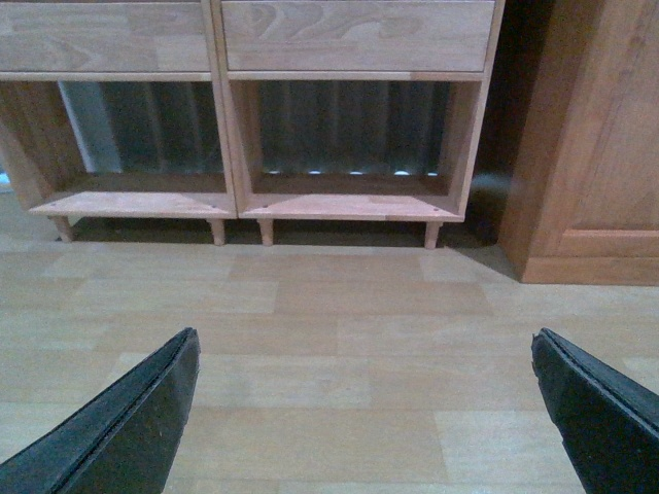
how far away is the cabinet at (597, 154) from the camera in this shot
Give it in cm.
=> It's roughly 85.8 cm from the lens.
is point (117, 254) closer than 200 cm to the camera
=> Yep.
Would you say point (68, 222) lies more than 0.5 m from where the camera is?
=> Yep.
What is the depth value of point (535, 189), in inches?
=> About 37.4 in from the camera.
